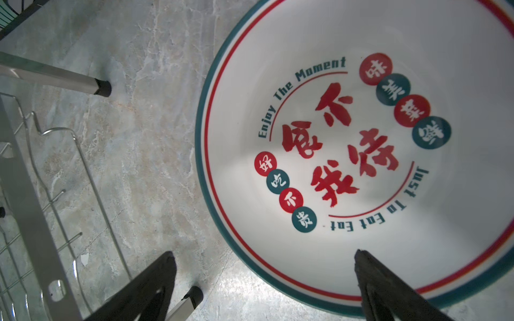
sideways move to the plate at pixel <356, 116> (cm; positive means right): 6.3
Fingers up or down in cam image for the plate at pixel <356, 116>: up
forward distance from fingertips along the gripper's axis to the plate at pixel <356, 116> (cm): 5.8
